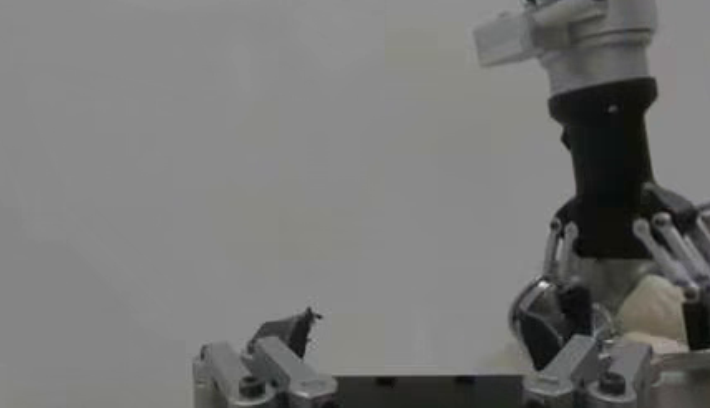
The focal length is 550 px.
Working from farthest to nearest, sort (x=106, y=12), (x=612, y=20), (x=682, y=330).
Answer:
(x=106, y=12)
(x=682, y=330)
(x=612, y=20)

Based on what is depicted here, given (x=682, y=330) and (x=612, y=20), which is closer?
(x=612, y=20)

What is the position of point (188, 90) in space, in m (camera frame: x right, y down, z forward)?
(-0.195, -0.134, 0.652)

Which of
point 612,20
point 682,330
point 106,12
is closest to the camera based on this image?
point 612,20

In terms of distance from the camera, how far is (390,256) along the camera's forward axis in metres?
0.674

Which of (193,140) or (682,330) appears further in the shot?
(193,140)

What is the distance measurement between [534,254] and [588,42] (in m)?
0.403

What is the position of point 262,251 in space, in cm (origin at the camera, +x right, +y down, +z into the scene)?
(-11.0, 5.7, 67.1)

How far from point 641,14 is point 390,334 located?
0.479 m

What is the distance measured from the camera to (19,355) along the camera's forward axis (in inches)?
26.50

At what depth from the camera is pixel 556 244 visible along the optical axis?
369 mm

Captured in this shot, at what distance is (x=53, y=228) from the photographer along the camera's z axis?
66.3cm

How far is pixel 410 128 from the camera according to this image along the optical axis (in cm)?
66.0

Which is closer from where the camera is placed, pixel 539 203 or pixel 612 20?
pixel 612 20

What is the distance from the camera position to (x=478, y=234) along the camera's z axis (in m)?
0.673

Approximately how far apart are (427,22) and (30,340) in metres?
0.608

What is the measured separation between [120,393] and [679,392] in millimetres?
625

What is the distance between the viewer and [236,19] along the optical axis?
646mm

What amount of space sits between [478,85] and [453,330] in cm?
30.7

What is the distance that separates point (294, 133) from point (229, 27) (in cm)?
14.4

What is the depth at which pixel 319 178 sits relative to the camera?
0.664 metres

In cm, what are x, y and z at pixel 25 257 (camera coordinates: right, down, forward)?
(-38.8, 6.3, 66.5)

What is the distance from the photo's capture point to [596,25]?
1.021ft
